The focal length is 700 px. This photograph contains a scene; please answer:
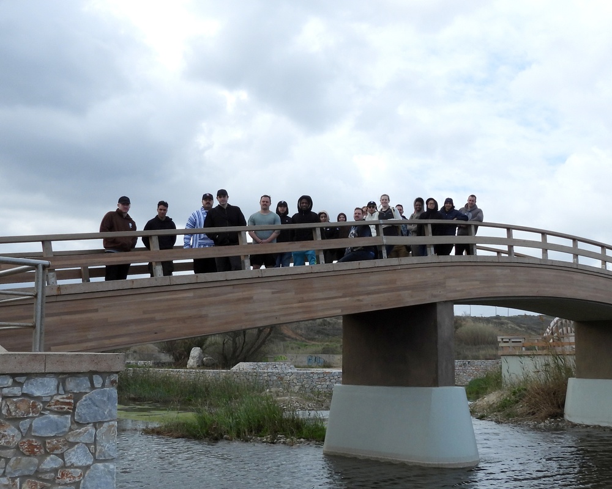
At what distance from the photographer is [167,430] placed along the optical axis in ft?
59.4

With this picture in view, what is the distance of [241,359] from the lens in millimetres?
38469

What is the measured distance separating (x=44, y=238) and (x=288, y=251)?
3991mm

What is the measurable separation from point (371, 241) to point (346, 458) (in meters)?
4.44

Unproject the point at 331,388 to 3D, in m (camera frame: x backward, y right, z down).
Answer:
(-28.72, 1.04, 5.91)

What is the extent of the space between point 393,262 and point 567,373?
11051 millimetres

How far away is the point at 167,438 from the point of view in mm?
17484

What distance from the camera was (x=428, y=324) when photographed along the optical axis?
13711 millimetres

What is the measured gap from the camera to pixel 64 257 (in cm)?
907

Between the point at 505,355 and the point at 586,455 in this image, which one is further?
the point at 505,355

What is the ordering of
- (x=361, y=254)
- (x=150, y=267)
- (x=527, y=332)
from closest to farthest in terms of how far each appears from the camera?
1. (x=150, y=267)
2. (x=361, y=254)
3. (x=527, y=332)

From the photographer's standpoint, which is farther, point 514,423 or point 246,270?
point 514,423

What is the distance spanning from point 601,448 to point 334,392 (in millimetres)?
6303

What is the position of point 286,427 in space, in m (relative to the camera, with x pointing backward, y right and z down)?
(-16.47, -0.45, 4.31)

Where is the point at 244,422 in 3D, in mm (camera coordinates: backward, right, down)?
(-16500, -1448, 4201)

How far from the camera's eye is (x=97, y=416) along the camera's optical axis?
643 centimetres

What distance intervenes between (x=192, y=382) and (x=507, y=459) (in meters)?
13.4

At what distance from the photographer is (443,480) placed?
11555mm

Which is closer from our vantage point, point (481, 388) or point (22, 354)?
point (22, 354)

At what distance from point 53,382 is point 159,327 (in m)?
3.53

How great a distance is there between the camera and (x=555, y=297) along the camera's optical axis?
16656mm

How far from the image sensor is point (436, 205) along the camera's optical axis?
14492 mm

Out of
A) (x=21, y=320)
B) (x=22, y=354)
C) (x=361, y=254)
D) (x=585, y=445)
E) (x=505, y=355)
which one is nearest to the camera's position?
(x=22, y=354)
